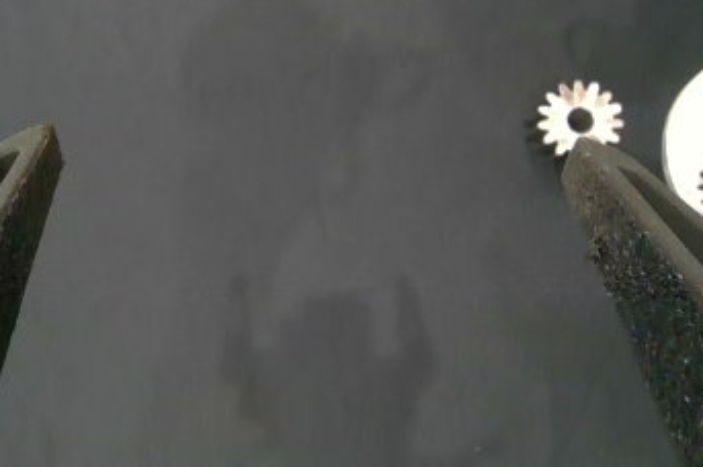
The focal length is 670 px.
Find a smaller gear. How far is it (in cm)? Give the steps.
Location: (579, 115)
Edges: (537, 125), (619, 106)
Size in pixels = √((619 − 537)² + (125 − 106)²) = 84 px
Actual size ≈ 4.9 cm
Distance = focal length × actual size / size in pixels = 670 × 4.9 / 84 = 39.1 cm
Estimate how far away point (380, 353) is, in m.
0.43
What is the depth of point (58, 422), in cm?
44.7
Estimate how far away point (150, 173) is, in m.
0.46
